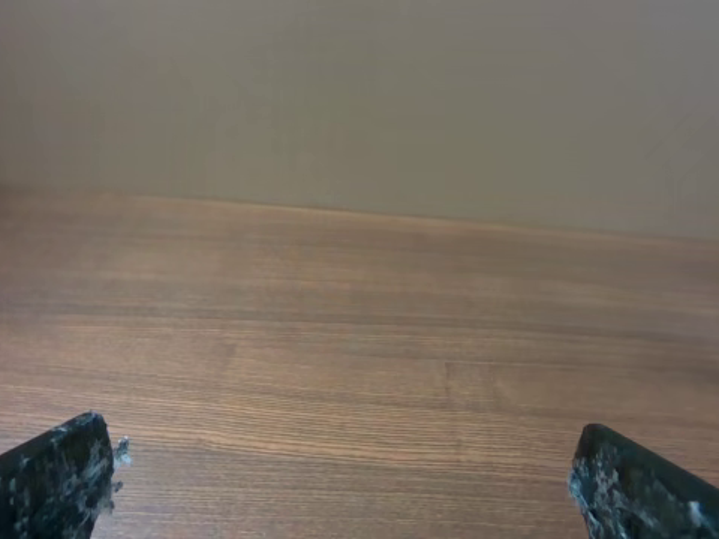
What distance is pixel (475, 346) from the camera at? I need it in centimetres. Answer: 40.2 centimeters
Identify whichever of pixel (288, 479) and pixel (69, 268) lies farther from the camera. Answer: pixel (69, 268)
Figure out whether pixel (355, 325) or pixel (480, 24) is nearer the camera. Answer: pixel (355, 325)
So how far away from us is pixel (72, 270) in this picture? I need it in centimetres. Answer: 45.1 centimeters
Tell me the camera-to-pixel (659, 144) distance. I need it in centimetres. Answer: 57.7 centimeters
